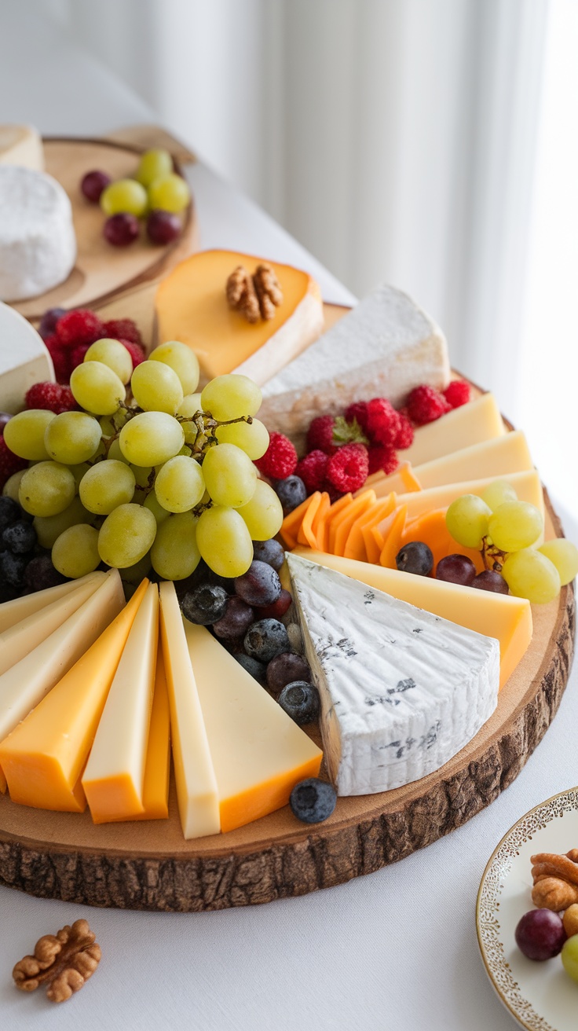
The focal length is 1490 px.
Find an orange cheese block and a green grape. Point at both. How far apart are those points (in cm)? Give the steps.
Orange cheese block: at (228, 327), depth ≈ 70.9 cm
Green grape: at (224, 541), depth ≈ 55.8 cm
Offset across the image ≈ 9.9 cm
Depth offset = 70.9 − 55.8 = 15.1 cm
Distance = √(offset across the image² + depth offset²) = √(9.9² + 15.1²) = 18.1 cm
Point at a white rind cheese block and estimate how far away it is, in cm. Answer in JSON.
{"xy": [389, 680], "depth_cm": 53.8}
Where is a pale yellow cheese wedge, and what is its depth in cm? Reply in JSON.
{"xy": [187, 729], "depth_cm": 52.5}
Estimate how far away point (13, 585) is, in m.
0.60
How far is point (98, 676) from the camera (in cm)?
53.9
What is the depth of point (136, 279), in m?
0.81
